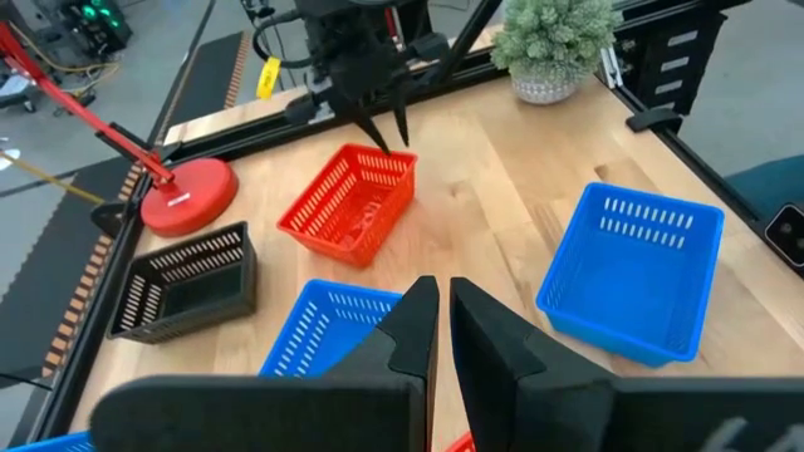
Between the blue basket seen at x=623, y=294 and the red basket seen at x=342, y=217, the closer to the fingers is the blue basket.
